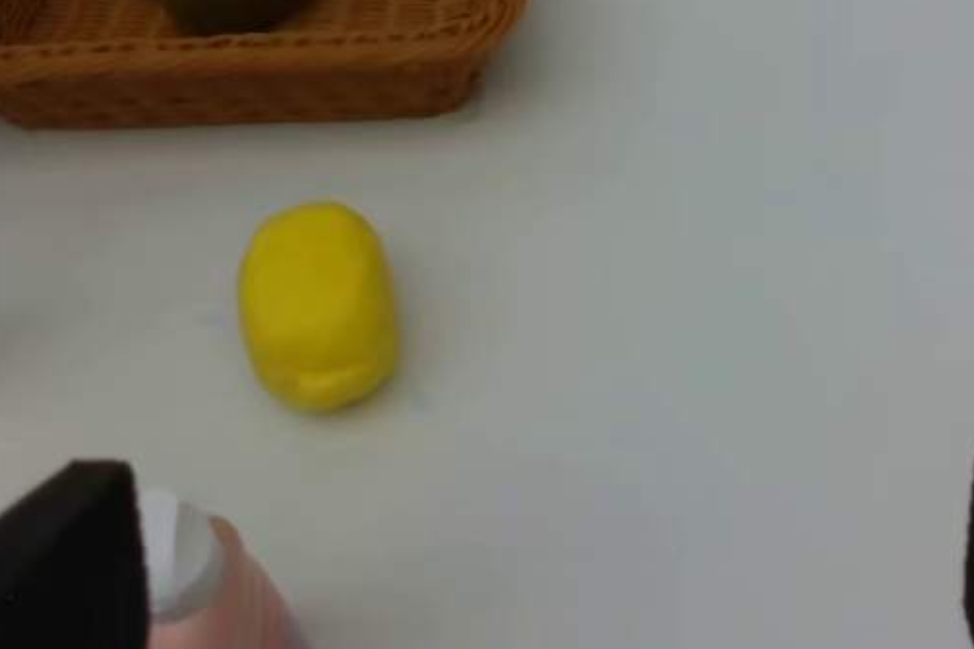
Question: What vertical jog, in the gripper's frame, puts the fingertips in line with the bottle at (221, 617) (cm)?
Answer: 14.0 centimeters down

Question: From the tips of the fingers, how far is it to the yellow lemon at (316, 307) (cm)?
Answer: 29.9 centimeters

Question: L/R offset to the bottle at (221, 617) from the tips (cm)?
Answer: 7.5 centimeters to the left

